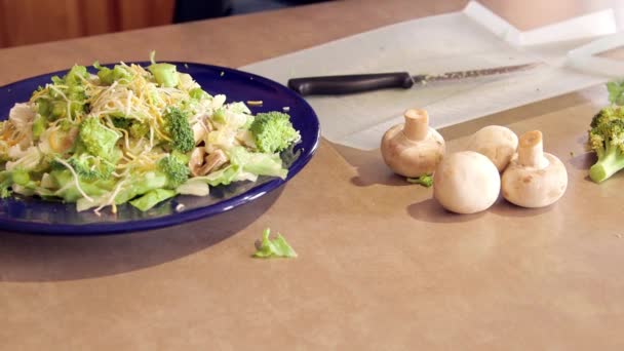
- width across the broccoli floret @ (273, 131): 0.035 m
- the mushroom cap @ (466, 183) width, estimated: 0.045 m
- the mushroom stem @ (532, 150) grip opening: 0.017 m
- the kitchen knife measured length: 0.204 m
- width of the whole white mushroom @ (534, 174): 0.044 m
